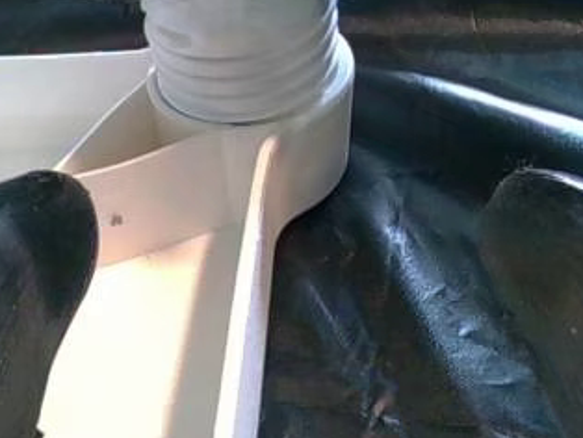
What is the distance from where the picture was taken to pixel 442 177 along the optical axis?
8.39 inches

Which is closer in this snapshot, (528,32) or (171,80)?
(171,80)

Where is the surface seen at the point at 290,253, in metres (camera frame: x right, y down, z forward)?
(0.000, 0.009, 0.196)

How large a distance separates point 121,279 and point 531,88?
0.460 feet

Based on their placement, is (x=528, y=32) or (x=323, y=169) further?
(x=528, y=32)

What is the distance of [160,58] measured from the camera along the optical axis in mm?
192

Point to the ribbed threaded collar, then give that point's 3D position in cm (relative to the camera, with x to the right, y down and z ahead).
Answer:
(244,54), at (-1.1, -4.0, 18.1)

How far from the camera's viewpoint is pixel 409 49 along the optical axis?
256mm

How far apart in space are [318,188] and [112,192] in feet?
0.182

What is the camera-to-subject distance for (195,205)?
19.4 centimetres

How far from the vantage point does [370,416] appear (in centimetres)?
16.2

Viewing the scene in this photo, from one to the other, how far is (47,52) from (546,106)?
0.561ft

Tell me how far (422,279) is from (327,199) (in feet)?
0.123

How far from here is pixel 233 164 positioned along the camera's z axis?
0.193m

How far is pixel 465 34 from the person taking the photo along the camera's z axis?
25.9 centimetres

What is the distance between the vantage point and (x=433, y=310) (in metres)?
0.178

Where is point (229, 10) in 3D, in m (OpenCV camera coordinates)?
(-0.014, -0.048, 0.170)
